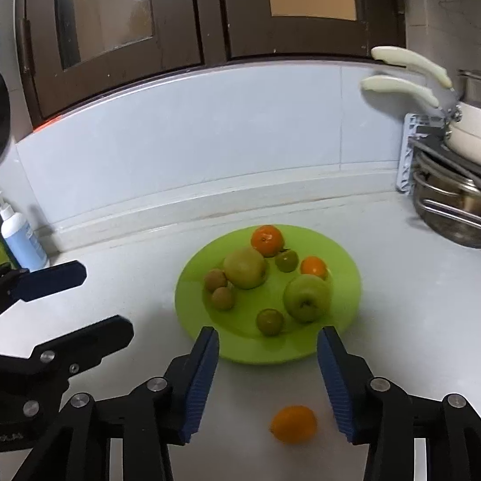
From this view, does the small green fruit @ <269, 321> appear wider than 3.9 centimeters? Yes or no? No
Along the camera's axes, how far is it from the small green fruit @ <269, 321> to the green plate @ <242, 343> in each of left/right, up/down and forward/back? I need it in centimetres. Left: 2.7 centimeters, down: 2.3 centimeters, back: 0.2 centimeters
